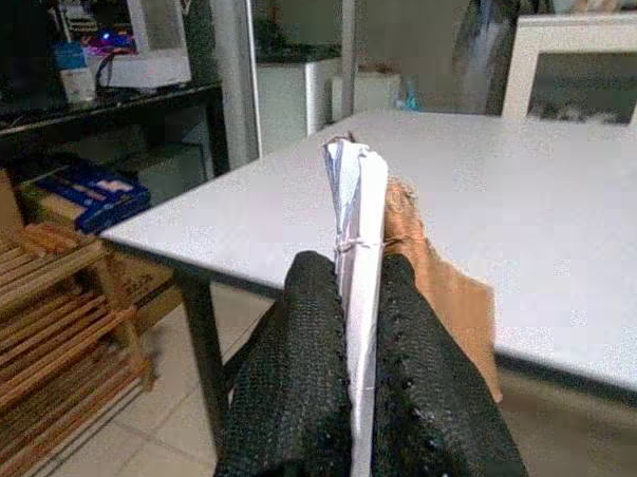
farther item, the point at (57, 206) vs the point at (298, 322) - the point at (57, 206)
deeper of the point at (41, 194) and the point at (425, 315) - the point at (41, 194)
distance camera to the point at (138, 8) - 118.7 cm
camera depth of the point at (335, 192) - 10.2 cm
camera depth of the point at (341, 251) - 8.6 cm
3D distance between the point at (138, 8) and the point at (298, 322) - 138.9 cm
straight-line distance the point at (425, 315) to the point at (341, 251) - 2.2 cm
